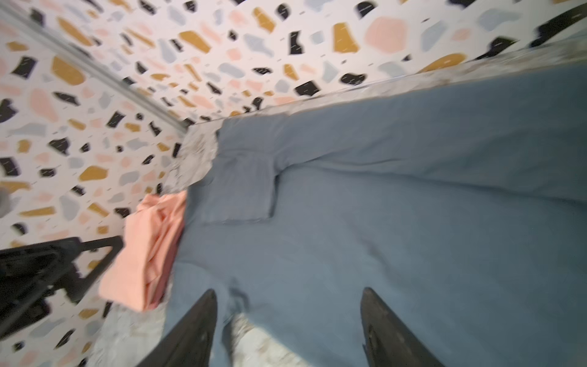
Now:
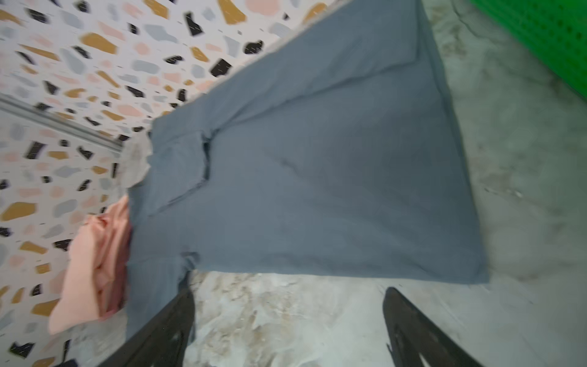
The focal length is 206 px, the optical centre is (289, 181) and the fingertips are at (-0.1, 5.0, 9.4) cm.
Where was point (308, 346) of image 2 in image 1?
out of view
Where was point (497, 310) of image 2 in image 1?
out of view
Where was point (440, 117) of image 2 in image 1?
out of view
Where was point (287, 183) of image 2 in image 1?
[370, 279]
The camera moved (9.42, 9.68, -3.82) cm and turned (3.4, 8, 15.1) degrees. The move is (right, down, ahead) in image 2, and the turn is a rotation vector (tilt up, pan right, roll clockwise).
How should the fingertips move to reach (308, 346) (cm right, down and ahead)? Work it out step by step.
In image 1: out of view, so can't triangulate
Depth: about 21.9 cm
Right of the camera: about 2.1 cm
Down from the camera: about 16.5 cm
From the fingertips = (right, down, depth) - fingertips = (2.1, 16.5, 21.9) - (-0.1, 5.0, 9.4) = (2.2, 11.5, 12.5) cm
Would closing now pinch that exact spot? no
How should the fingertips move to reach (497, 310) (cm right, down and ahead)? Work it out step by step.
In image 1: out of view, so can't triangulate
Depth: about 15.7 cm
Right of the camera: about 16.0 cm
Down from the camera: about 9.2 cm
From the fingertips = (right, down, depth) - fingertips = (16.0, 9.2, 15.7) - (-0.1, 5.0, 9.4) = (16.1, 4.2, 6.3) cm
Would closing now pinch that exact spot? no
